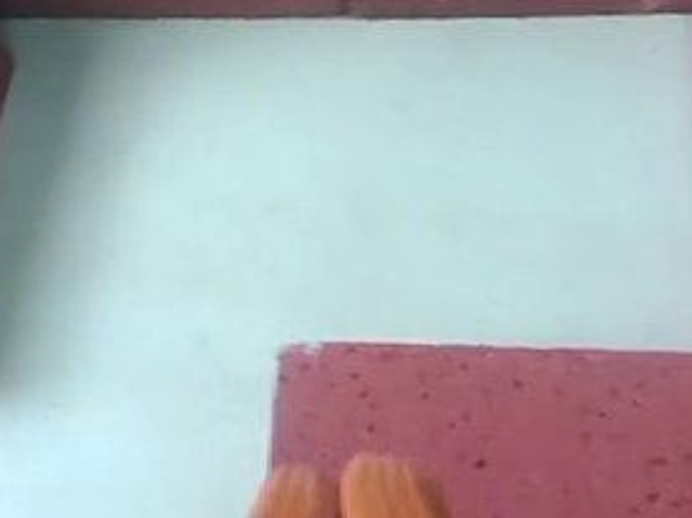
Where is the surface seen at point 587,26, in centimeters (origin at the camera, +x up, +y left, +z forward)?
(7.1, -7.4, 37.8)

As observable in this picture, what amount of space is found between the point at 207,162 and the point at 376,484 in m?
0.29

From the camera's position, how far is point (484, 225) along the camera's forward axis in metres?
0.36

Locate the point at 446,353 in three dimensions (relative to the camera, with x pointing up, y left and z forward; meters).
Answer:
(-0.023, -0.024, 0.300)

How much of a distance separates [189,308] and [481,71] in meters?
0.12

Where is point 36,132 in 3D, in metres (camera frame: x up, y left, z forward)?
(0.042, 0.101, 0.404)

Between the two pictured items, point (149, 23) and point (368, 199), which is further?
point (149, 23)

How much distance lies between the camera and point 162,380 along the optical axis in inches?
14.41

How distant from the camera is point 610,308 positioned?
0.35m

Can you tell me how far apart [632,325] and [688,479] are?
0.236ft

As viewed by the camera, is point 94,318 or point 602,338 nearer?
point 602,338

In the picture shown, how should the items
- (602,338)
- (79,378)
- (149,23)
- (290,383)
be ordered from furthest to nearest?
(149,23)
(79,378)
(602,338)
(290,383)

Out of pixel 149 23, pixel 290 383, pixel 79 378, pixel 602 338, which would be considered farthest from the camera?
pixel 149 23

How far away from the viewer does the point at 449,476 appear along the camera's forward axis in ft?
0.95

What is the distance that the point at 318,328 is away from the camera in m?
0.36

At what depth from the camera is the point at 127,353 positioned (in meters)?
0.37

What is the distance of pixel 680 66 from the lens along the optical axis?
36.7 cm

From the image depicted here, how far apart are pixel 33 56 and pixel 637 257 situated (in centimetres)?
20.9

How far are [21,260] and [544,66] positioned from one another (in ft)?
0.57

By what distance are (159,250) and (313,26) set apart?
0.09 meters

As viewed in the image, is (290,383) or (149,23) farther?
(149,23)

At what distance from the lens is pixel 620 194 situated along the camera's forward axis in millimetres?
357

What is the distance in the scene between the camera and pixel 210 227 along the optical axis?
0.38m
